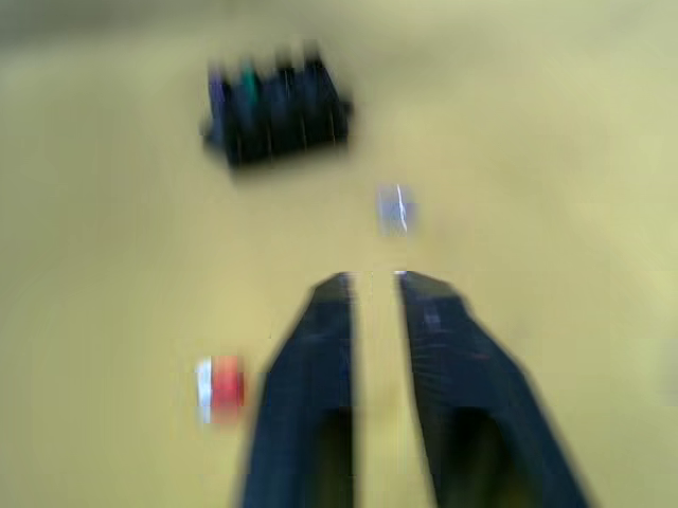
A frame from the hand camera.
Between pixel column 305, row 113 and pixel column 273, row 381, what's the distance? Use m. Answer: about 0.165 m
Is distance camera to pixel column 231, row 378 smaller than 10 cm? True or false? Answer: false
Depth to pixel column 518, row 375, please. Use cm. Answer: about 6.6 cm
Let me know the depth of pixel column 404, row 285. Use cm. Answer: about 8.7 cm
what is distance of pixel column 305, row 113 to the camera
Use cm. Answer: about 20.5 cm
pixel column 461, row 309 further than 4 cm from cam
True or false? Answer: true
